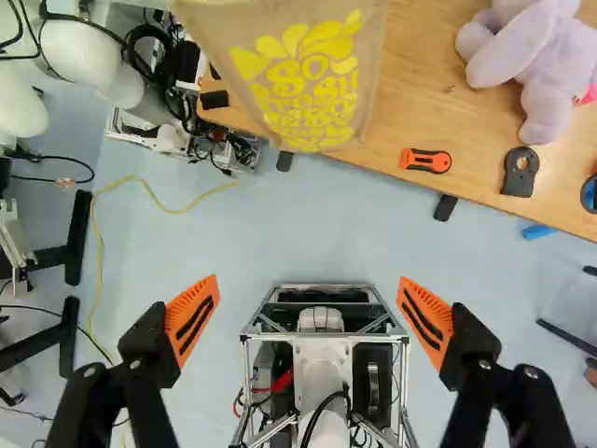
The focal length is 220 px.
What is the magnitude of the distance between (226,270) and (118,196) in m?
0.793

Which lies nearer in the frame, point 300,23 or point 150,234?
point 300,23

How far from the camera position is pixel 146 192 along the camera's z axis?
131.8 centimetres

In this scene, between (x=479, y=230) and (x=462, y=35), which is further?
(x=479, y=230)

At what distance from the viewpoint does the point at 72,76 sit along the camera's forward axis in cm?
45.1

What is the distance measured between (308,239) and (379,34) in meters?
1.047

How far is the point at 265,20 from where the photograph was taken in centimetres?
20.9

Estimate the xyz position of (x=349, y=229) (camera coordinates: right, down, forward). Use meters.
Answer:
(0.241, -0.022, 1.235)

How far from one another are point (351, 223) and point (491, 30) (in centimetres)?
88.8

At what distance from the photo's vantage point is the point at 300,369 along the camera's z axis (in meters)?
0.724

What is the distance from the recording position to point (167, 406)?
4.693ft

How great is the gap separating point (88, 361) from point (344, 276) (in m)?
1.792

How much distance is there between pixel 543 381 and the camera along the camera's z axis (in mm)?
93

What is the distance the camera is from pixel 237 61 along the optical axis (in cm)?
25.7

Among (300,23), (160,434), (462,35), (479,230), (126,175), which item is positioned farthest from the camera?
(126,175)

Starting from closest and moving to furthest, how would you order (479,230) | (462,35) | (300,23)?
1. (300,23)
2. (462,35)
3. (479,230)

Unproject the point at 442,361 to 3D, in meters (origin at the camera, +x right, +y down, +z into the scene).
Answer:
(0.074, 0.069, 0.119)

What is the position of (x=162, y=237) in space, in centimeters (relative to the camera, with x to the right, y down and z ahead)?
(-86.0, 2.6, 133.9)

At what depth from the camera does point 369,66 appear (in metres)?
0.297

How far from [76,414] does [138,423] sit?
1.01 inches

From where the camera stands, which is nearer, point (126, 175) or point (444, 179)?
point (444, 179)

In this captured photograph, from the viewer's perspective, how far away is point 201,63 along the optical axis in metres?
0.694

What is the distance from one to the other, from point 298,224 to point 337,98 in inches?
37.07
